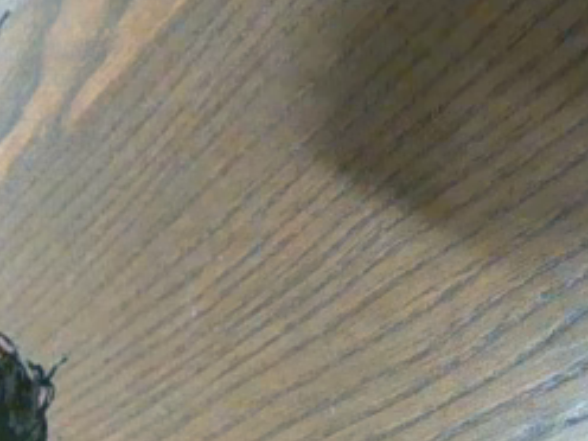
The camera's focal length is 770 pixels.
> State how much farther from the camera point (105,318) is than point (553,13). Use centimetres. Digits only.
8.8
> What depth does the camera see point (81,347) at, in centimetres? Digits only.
20.3
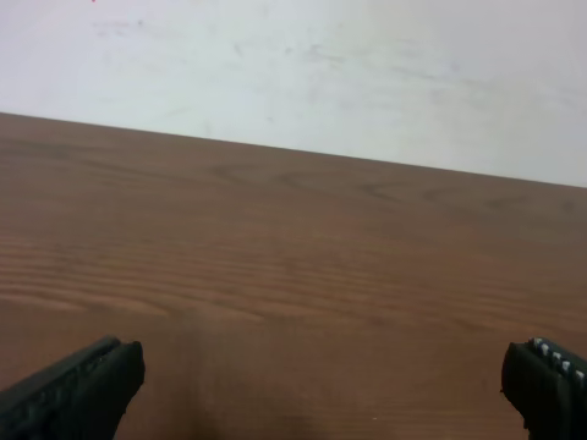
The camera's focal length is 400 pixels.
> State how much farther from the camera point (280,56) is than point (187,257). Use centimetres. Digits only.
17.0
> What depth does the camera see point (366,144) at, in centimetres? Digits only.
61.2
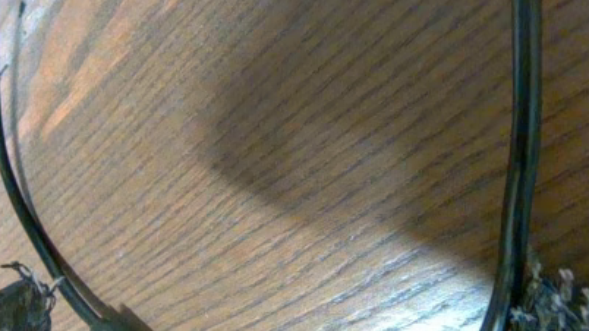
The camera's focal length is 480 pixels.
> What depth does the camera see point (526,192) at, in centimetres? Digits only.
9.7
